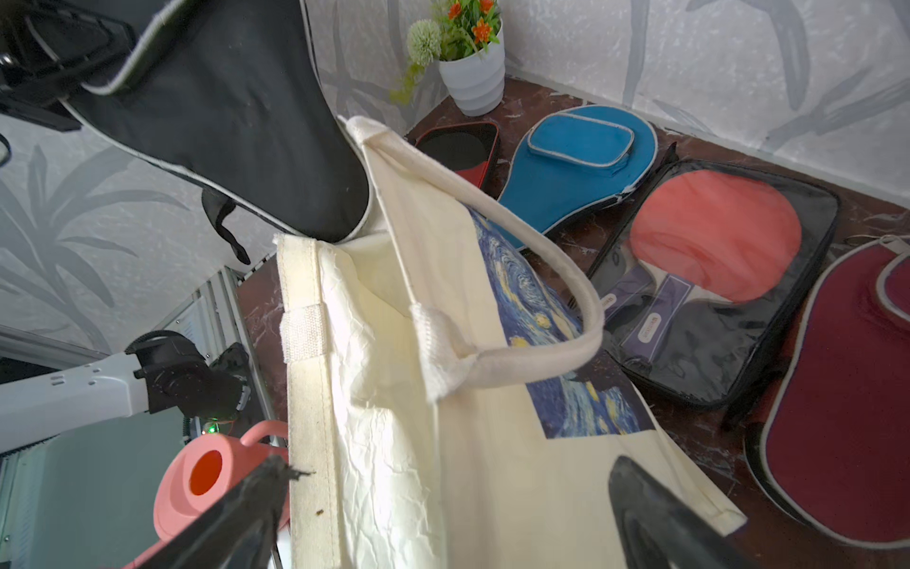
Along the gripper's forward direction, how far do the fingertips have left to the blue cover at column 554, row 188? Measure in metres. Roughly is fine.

The blue cover at column 554, row 188: 0.40 m.

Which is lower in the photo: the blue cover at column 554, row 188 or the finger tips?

The finger tips are lower in the photo.

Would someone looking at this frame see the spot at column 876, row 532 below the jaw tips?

Yes.

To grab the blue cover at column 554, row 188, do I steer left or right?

Hmm, right.

